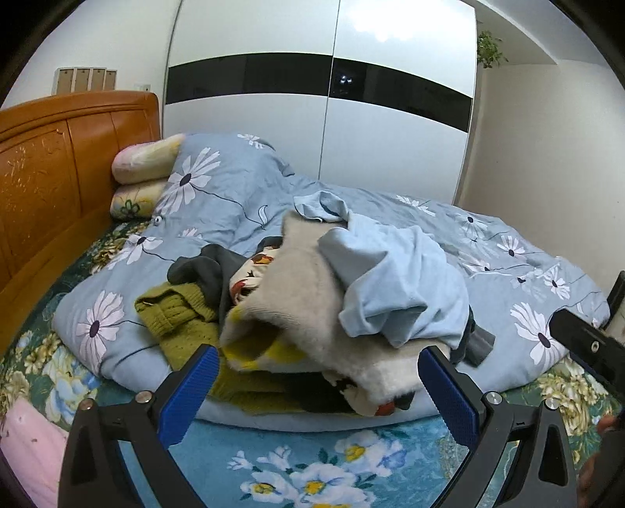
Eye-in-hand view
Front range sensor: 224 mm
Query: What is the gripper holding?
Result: The gripper isn't holding anything; its jaws are open.
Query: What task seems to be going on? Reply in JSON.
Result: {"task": "picking up or sorting clothes from a pile on a bed"}
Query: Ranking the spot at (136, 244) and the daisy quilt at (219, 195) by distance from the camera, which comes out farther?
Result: The daisy quilt at (219, 195)
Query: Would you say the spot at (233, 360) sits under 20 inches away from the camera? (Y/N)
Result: Y
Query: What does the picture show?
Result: A gripper with blue pads faces a pile of clothes on a bed with flowered bedding, with a white wardrobe behind it.
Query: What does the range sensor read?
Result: The front range sensor reads 224 mm.
